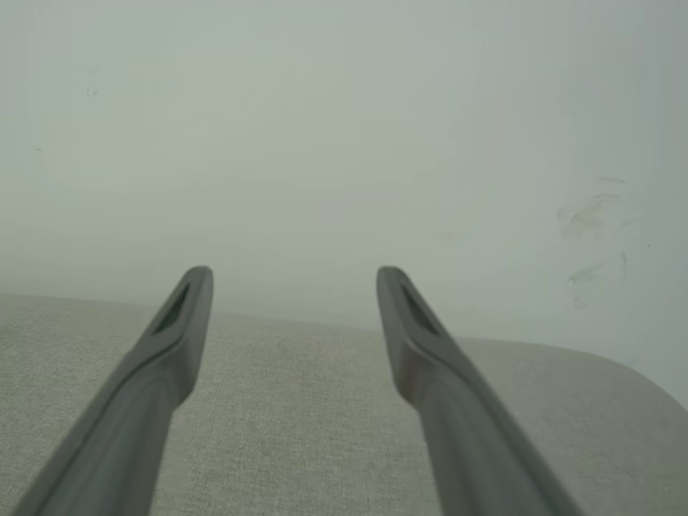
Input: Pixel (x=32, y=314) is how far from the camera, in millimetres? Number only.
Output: 439
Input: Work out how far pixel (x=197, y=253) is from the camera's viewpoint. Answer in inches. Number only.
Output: 25.9
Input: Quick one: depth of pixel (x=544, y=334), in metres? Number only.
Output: 0.700
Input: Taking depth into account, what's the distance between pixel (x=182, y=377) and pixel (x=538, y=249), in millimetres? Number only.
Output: 657
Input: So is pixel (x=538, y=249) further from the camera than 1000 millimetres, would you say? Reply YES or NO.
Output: NO
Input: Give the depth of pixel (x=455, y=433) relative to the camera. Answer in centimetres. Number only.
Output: 7.0
